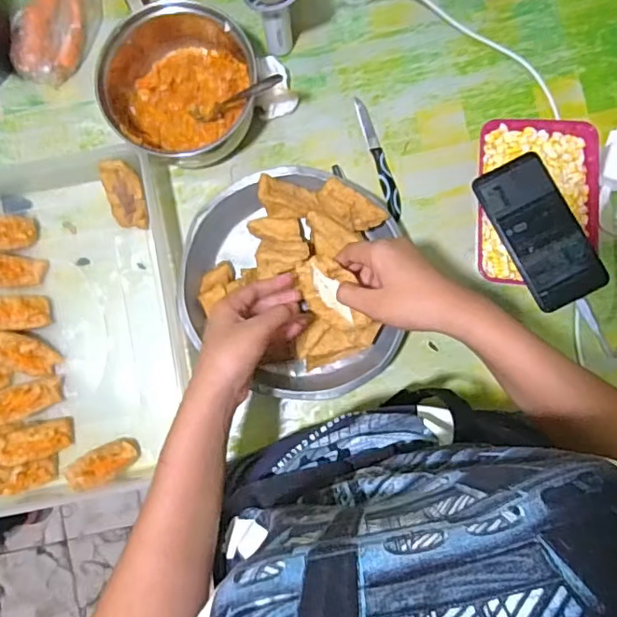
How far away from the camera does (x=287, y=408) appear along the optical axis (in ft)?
1.992

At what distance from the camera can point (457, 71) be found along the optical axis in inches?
24.77

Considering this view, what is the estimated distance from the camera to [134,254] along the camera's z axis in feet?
2.039

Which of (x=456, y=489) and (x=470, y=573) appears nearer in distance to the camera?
(x=470, y=573)

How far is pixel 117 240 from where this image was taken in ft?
2.045

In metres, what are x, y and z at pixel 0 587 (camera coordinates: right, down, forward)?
(-0.779, 0.703, 1.349)

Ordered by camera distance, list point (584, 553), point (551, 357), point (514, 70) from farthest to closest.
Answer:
point (514, 70) > point (551, 357) > point (584, 553)

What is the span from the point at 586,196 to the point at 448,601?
1.586 feet

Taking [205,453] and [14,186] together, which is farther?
[14,186]

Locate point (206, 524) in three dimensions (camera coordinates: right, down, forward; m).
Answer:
(-0.076, 0.160, 0.402)

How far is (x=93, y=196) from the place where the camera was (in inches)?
24.50

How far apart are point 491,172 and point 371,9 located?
0.848ft

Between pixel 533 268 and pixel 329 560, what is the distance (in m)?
0.408

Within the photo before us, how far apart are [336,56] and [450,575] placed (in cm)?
58.2

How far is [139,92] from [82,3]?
0.136 meters

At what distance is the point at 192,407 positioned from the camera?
1.327 feet

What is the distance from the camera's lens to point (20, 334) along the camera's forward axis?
583 mm

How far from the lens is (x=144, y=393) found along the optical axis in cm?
61.3

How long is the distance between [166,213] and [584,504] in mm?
524

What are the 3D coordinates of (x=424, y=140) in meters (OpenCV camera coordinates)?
(0.132, -0.194, 0.623)

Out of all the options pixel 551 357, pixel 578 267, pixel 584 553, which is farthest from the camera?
pixel 578 267

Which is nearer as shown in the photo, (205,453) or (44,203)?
(205,453)

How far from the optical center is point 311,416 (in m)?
0.604
